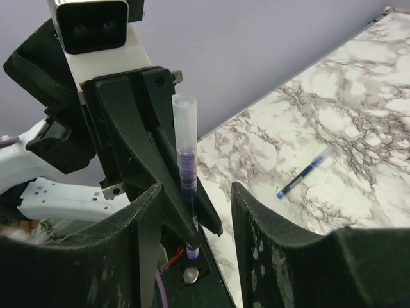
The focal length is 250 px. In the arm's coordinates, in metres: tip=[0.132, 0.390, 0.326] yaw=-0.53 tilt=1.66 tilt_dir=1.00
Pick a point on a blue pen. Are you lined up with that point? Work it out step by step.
Blue pen: at (304, 175)
Spot straight below the gripper: (197, 189)
Error right in the image ≈ 0.069 m
Error up in the image ≈ 0.221 m
Image right, in the arm's axes = (cos(yaw), sin(yaw)) = (cos(-0.53), sin(-0.53)) = (0.863, -0.506)
Image up, in the arm's axes = (-sin(yaw), cos(yaw)) = (0.506, 0.863)
Move = error right × image right + error up × image up = 0.069 × (0.863, -0.506) + 0.221 × (0.506, 0.863) = (0.171, 0.156) m
Goal = tip + move = (0.132, 0.390) + (0.171, 0.156) = (0.303, 0.546) m
Distance to move = √(0.171² + 0.156²) = 0.231 m
Lined up (within 0.02 m)? 0.231 ≥ 0.02, so no
